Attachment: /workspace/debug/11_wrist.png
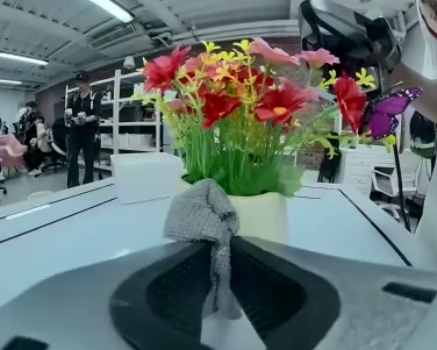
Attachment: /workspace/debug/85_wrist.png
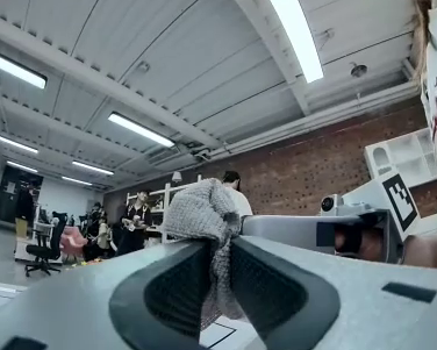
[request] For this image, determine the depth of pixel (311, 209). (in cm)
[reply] Maybe 257.9 centimetres.
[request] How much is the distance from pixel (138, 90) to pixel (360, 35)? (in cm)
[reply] Approximately 312.6 centimetres.
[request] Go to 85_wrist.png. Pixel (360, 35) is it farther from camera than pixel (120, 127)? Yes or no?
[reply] no
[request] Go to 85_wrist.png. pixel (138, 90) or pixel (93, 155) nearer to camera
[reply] Pixel (138, 90) is closer to the camera.
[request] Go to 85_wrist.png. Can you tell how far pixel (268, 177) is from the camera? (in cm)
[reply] 314.4 centimetres.
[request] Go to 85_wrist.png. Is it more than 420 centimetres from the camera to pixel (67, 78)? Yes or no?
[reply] no
